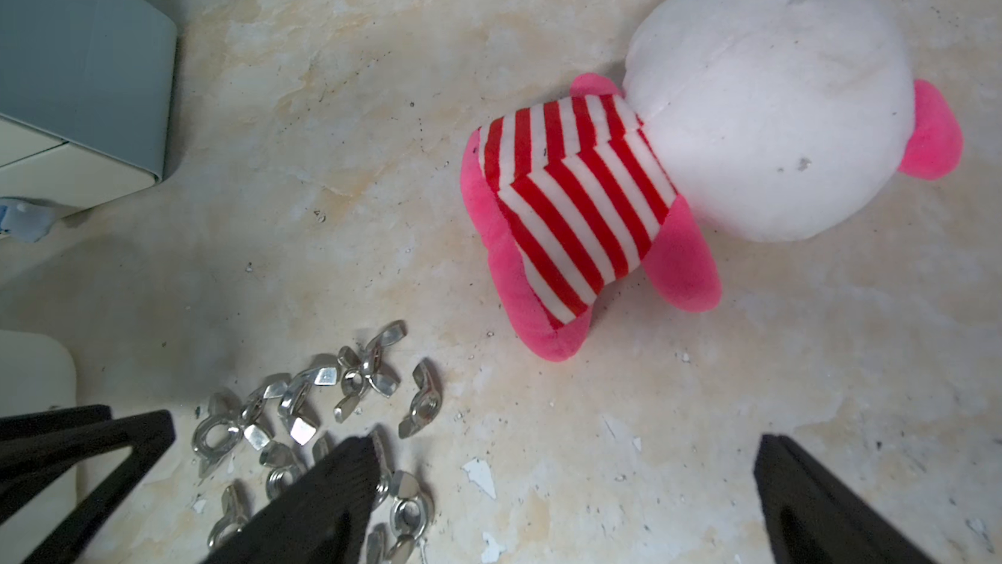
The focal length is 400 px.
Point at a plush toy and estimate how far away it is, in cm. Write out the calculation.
Location: (771, 112)
Edge pixels: (488, 253), (892, 21)
Apparent span = √((892 - 488)² + (253 - 21)²) = 466 px
Real span ≈ 16.5 cm
Depth = focal length × real span / apparent span = 400 × 16.5 / 466 = 14.2 cm
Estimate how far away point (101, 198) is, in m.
0.28
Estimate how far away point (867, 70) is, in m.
0.14
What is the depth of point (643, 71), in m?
0.17
